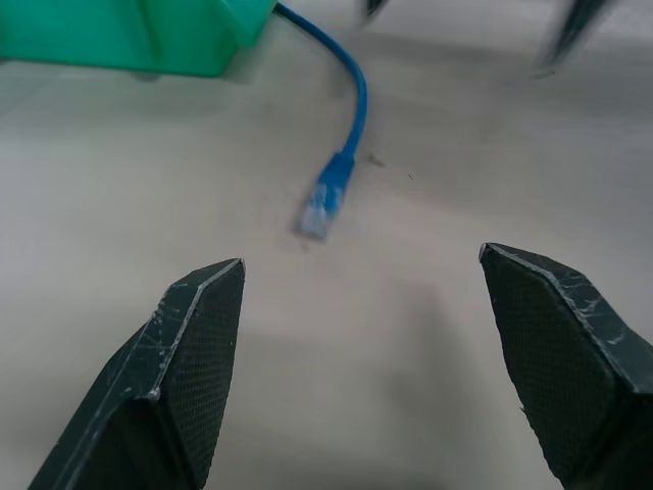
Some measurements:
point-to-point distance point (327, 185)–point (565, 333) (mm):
103
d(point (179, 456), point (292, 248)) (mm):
83
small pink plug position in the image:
Not in the image
